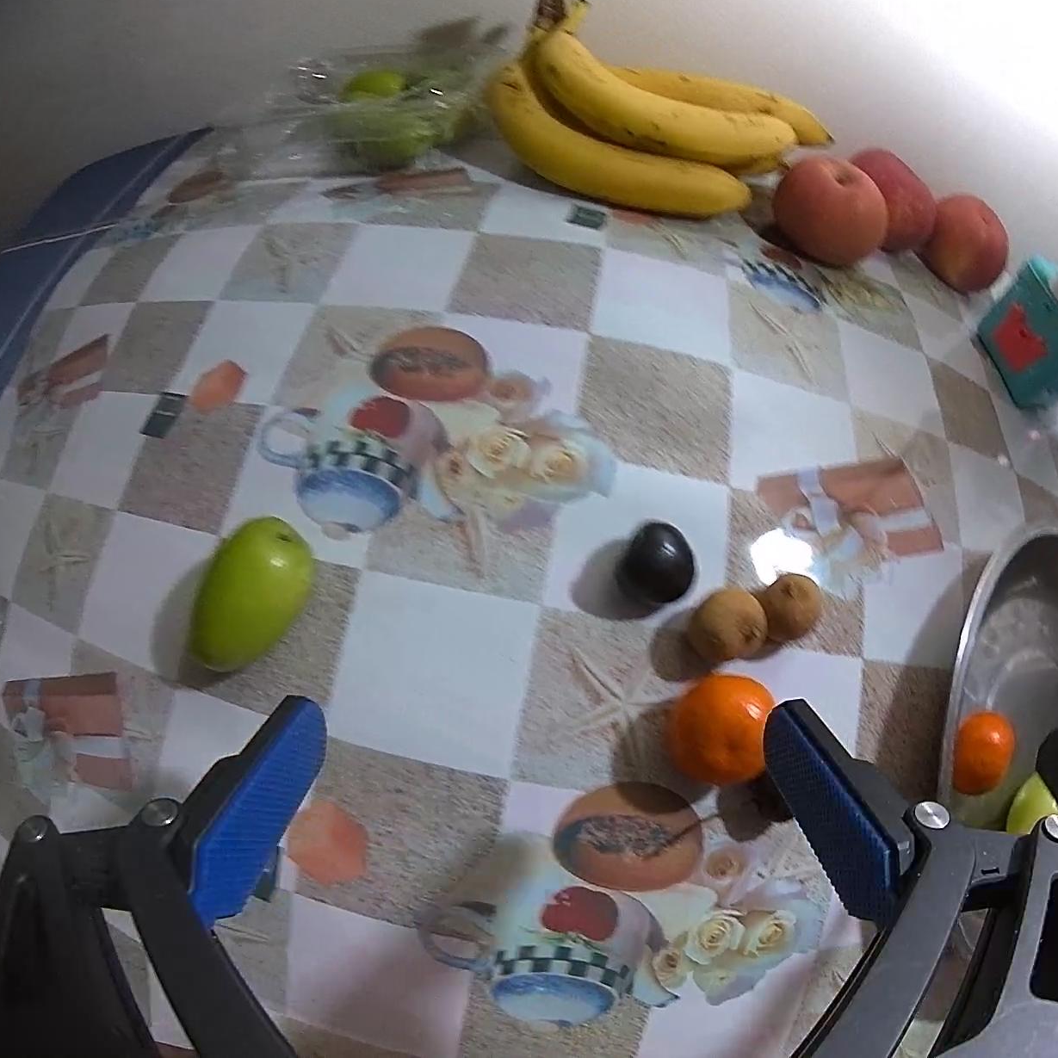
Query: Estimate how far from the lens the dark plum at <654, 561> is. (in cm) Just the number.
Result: 17.1
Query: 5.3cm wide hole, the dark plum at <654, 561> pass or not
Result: Yes
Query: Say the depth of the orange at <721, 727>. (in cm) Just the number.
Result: 14.5
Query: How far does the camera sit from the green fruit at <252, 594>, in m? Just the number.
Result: 0.149
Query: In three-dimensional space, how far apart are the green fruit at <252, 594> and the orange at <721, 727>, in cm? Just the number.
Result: 15.0
